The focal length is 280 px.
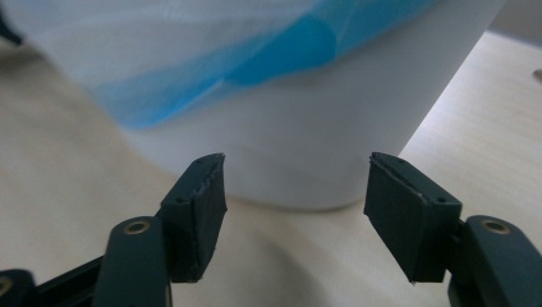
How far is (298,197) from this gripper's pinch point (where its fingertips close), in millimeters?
59

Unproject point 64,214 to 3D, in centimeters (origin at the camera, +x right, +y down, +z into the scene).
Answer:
(-11.0, 3.3, 14.8)

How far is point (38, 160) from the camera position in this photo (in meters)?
0.169

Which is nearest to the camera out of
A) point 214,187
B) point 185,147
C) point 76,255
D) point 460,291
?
point 460,291

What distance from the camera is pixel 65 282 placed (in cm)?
5.9

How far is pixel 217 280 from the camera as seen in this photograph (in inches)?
5.24

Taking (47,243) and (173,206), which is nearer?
(173,206)

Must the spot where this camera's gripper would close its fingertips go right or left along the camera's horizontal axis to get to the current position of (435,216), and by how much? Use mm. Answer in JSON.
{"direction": "right", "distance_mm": 32}

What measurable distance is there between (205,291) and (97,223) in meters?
0.069

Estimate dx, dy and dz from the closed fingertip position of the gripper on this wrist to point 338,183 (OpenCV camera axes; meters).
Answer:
(0.032, 0.012, 0.054)

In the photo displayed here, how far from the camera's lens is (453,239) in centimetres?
7.0

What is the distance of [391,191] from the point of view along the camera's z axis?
85 mm

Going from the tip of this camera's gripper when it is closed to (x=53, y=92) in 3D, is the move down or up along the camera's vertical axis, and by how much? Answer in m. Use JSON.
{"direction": "up", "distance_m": 0.052}

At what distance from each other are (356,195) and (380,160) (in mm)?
79

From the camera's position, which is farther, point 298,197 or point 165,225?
point 298,197

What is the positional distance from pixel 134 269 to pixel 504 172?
0.245 m

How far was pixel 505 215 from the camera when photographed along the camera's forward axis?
175 mm

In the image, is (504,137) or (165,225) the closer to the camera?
(165,225)

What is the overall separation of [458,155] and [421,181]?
16.0 centimetres

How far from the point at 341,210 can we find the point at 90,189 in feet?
0.483

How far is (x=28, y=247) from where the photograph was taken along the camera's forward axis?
0.135m

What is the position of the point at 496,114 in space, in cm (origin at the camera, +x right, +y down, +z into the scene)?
(20.2, -3.5, 24.6)

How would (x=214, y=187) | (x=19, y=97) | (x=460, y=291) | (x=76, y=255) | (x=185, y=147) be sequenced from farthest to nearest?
(x=19, y=97) > (x=185, y=147) > (x=76, y=255) > (x=214, y=187) > (x=460, y=291)

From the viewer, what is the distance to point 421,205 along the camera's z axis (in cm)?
7.2

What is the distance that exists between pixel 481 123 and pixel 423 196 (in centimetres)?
21.7

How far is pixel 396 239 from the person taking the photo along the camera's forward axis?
8.2 centimetres

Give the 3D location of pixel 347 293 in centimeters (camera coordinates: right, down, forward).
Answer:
(3.7, 6.8, 13.5)
